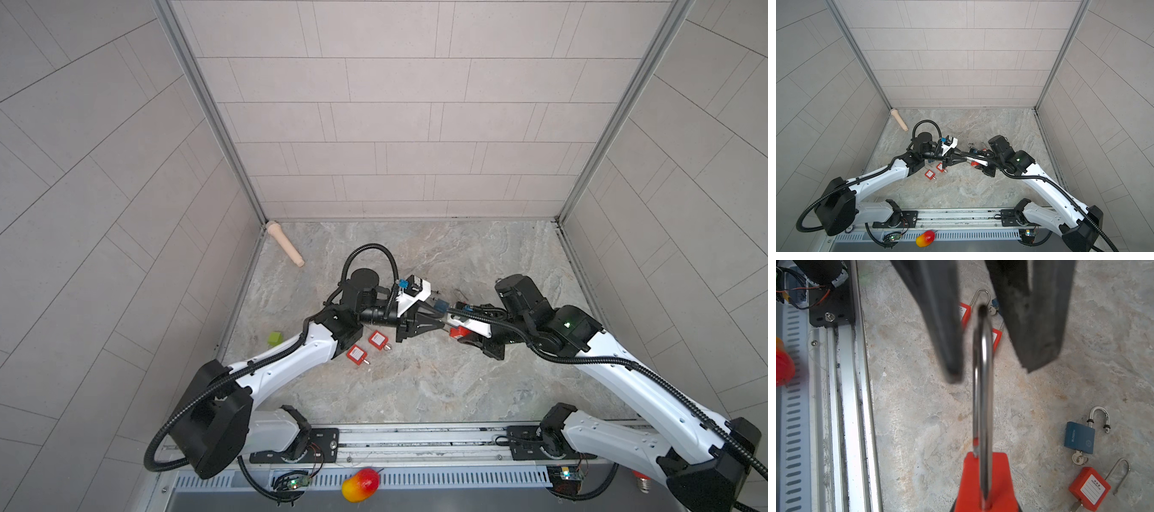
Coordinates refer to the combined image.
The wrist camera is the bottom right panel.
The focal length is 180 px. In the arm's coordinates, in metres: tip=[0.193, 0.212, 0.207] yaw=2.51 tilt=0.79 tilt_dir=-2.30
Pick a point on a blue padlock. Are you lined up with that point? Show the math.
Blue padlock: pixel (1079, 438)
Where the gripper would land, going straight down: (978, 508)
Gap right in the image: about 0.179 m
Gap up in the image: about 0.060 m
Image right, in the arm's axes = (cos(yaw), sin(yaw)) = (cos(2.51), sin(2.51)) = (-0.807, 0.590)
Image up, in the arm's axes = (-sin(yaw), cos(yaw)) = (-0.590, -0.807)
Move = gap right * image right + gap up * image up = 0.179 * (-0.807, 0.590) + 0.060 * (-0.590, -0.807) = (-0.180, 0.057) m
Target = tip + move = (0.193, 0.212) + (-0.180, 0.057) = (0.013, 0.269) m
Distance to move = sqrt((-0.180)^2 + 0.057^2) = 0.189 m
Lined up (within 0.02 m)? 0.189 >= 0.02, so no
